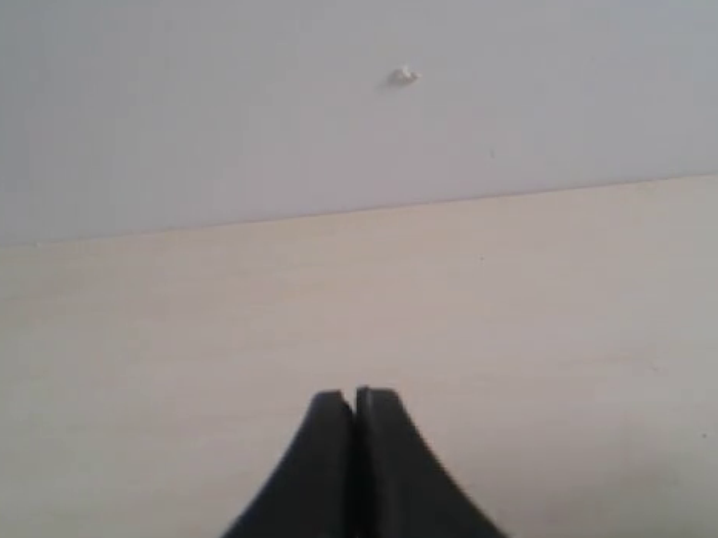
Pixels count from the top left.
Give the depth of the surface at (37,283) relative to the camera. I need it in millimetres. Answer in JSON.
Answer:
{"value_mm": 634}
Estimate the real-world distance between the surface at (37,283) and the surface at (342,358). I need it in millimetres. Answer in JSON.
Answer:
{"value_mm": 289}
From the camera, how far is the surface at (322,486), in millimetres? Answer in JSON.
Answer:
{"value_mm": 87}
